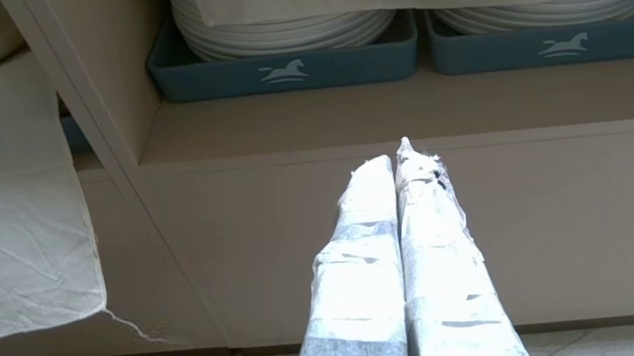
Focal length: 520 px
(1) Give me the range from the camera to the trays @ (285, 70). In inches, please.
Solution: Maybe 20.1in.
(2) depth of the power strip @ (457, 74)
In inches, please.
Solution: No power strip in view, so I can't say.
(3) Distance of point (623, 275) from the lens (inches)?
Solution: It's roughly 23.9in from the lens.
